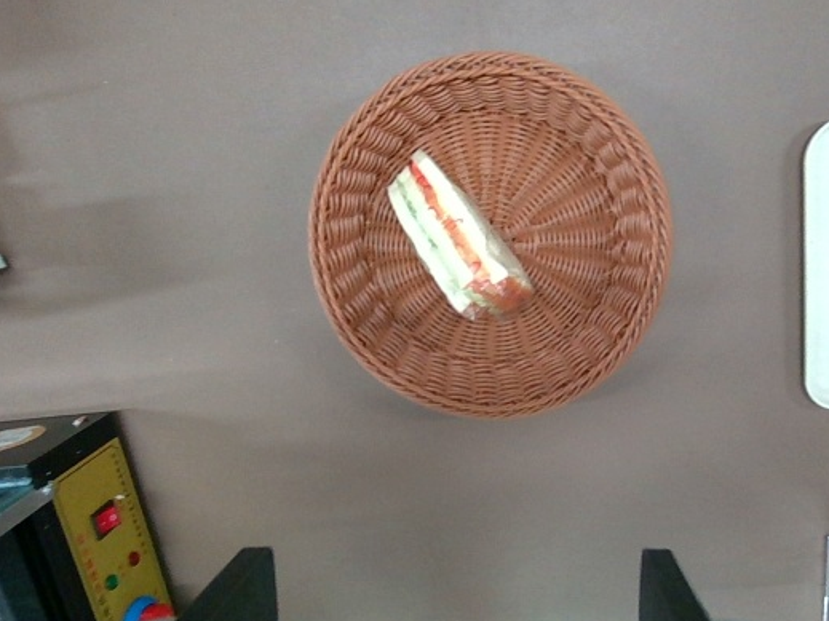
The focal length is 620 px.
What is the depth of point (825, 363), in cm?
58.5
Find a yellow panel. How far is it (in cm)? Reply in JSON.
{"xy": [90, 527], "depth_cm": 53.8}
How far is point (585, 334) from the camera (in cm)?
55.3
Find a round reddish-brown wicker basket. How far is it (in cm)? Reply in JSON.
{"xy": [585, 288], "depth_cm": 55.2}
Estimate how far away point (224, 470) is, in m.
0.618
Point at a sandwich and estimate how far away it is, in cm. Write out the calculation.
Position in the image: (459, 240)
Endpoints: (423, 264), (482, 217)
Size in pixels = sqrt((482 - 423)^2 + (264 - 217)^2) = 75 px
Physical size: about 5.6 cm
Distance = focal length * physical size / size in pixels = 620 * 5.6 / 75 = 46.3 cm
